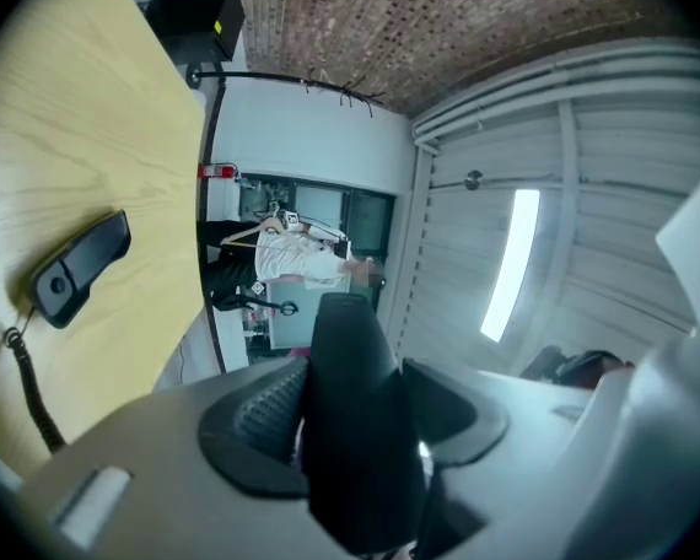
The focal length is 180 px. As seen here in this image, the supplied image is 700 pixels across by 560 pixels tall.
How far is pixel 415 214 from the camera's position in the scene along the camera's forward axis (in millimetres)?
2475

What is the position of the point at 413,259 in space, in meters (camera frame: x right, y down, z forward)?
(0.952, -0.303, 2.690)

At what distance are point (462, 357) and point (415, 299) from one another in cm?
109.0

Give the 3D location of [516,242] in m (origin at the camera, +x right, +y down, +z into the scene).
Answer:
(1.215, -0.261, 1.063)

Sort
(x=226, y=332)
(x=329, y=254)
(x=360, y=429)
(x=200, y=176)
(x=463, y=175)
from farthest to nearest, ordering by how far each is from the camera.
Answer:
(x=226, y=332) → (x=463, y=175) → (x=200, y=176) → (x=329, y=254) → (x=360, y=429)

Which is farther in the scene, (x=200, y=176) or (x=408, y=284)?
(x=408, y=284)

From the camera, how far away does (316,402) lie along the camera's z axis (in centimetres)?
8.2

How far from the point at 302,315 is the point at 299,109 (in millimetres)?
2780

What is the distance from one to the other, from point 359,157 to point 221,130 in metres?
1.666

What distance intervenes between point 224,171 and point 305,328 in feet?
7.869

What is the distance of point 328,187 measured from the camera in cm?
235.2

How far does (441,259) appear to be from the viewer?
88.12 inches

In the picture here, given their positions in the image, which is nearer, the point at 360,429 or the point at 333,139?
the point at 360,429

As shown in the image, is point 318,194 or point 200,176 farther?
point 318,194

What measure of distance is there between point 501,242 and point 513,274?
0.576m

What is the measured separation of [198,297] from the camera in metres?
0.507

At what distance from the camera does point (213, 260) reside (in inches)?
73.43

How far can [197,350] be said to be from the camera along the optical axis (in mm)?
1694

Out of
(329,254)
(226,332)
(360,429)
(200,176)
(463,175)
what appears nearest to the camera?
(360,429)

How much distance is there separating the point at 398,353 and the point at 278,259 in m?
2.688

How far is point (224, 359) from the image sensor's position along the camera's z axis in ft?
7.814

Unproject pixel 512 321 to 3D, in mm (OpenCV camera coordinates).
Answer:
(1500, 400, 1372)

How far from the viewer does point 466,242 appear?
1.881 m
